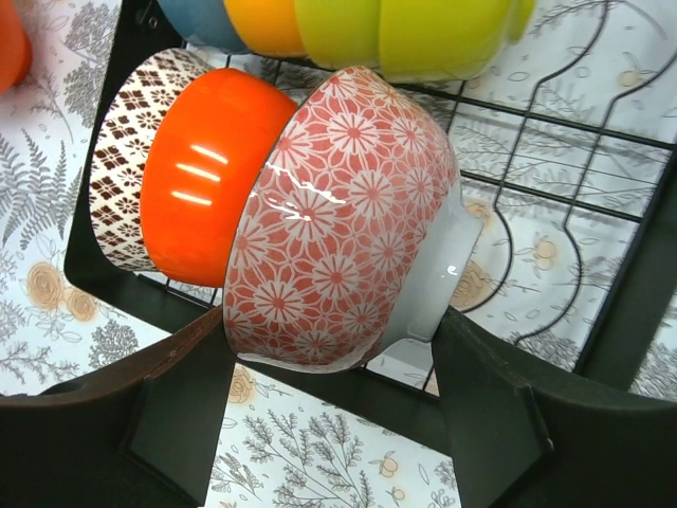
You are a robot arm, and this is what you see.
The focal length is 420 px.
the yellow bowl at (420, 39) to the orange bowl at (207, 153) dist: 94 mm
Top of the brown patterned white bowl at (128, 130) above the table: 122 mm
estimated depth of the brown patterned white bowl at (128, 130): 164 mm
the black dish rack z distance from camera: 183 mm
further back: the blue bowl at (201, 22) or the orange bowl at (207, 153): the blue bowl
